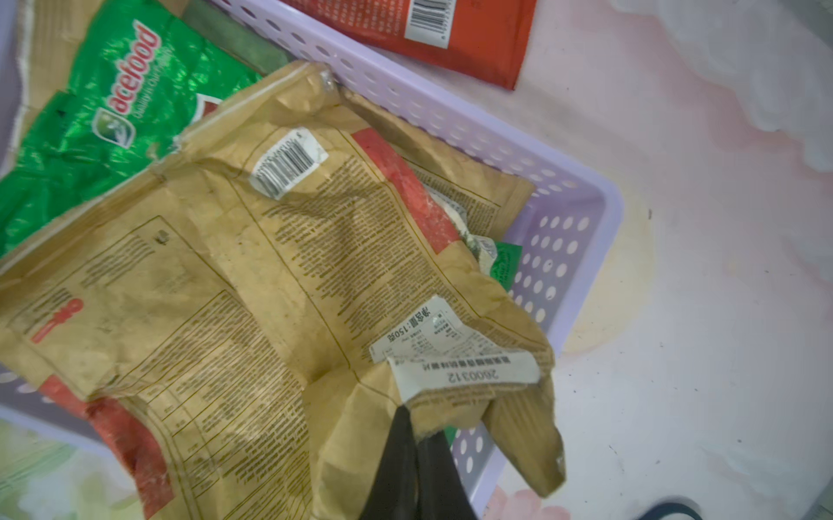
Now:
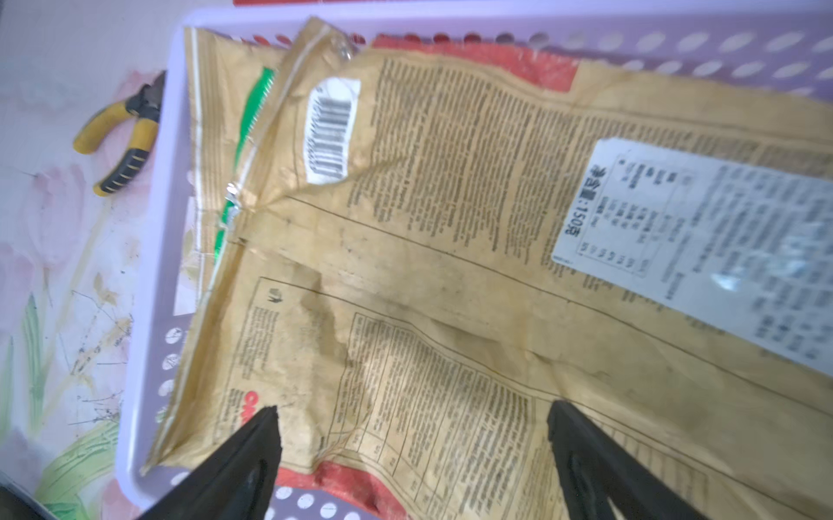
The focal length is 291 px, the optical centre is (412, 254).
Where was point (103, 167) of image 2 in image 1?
out of view
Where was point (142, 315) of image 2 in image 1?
out of view
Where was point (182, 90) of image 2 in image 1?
out of view
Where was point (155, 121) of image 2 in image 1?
out of view
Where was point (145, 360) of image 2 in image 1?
out of view
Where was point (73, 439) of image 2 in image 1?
out of view
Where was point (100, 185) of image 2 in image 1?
out of view
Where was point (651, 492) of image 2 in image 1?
on the gripper
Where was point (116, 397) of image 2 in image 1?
out of view
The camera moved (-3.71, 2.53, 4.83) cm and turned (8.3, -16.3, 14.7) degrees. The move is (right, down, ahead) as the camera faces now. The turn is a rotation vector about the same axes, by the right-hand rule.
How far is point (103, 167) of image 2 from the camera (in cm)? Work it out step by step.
In image 1: out of view, so can't triangulate
Estimated depth ≈ 28.4 cm
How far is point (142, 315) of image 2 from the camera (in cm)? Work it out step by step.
In image 1: out of view, so can't triangulate
Estimated depth ≈ 16.2 cm
